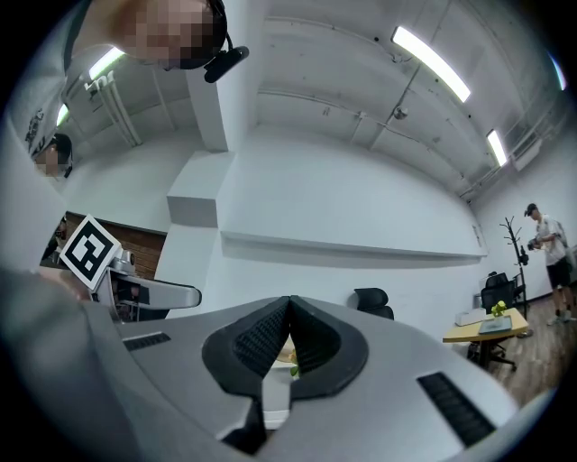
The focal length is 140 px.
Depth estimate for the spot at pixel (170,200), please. 0.777 m
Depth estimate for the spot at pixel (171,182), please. 1.055 m
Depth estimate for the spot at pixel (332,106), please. 1.308 m
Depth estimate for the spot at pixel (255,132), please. 1.489 m
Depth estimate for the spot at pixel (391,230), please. 1.133 m
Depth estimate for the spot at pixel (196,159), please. 0.936 m
